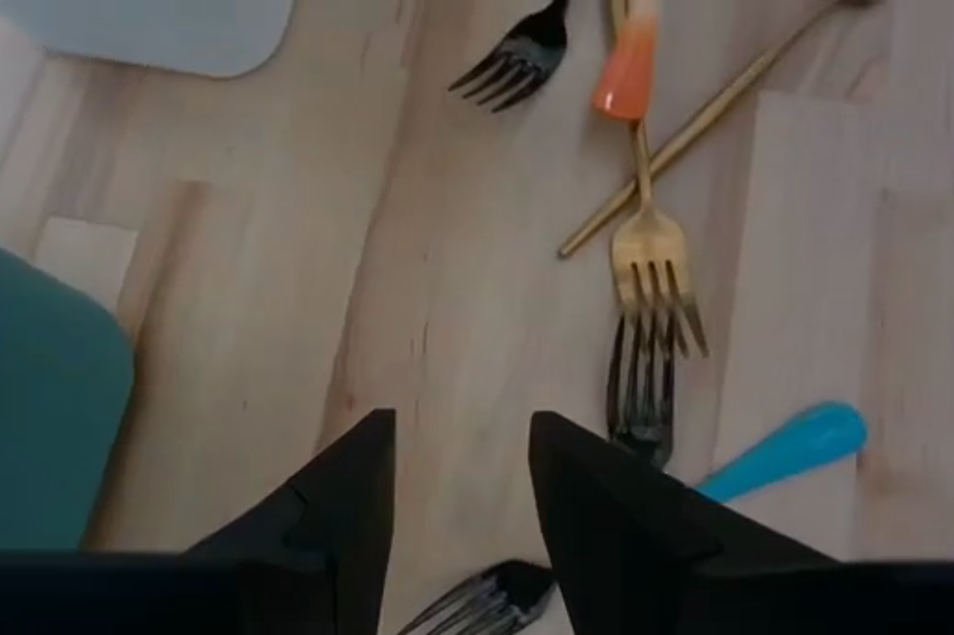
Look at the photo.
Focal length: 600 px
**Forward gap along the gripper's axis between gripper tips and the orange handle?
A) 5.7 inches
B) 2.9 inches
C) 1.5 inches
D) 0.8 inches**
A

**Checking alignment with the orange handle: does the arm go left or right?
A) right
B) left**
A

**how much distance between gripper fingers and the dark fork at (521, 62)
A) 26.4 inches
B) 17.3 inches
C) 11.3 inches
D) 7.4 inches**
D

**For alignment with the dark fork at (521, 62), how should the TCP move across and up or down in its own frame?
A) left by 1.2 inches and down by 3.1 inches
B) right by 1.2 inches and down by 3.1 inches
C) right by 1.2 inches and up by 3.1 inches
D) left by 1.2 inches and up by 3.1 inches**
C

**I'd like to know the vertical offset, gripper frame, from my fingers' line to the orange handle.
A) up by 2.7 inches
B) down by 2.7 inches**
A

